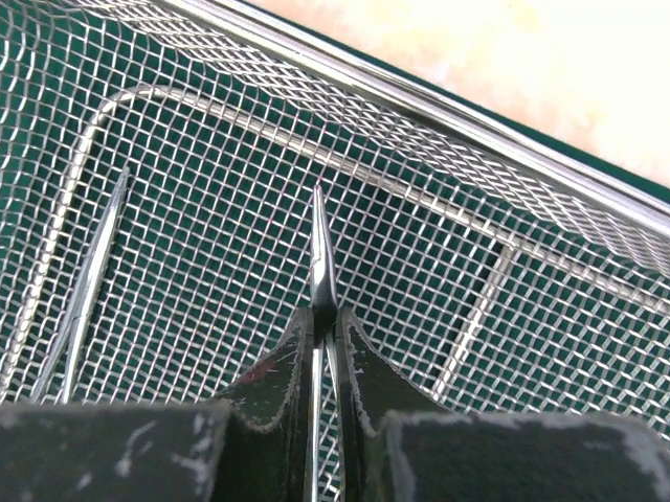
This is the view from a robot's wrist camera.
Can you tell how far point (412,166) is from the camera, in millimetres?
158 millimetres
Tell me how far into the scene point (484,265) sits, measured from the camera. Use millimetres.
161 millimetres
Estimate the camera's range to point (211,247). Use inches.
6.4 inches
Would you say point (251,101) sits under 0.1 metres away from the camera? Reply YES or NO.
NO
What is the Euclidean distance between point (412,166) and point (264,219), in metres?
0.055 metres
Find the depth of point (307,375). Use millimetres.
92 millimetres
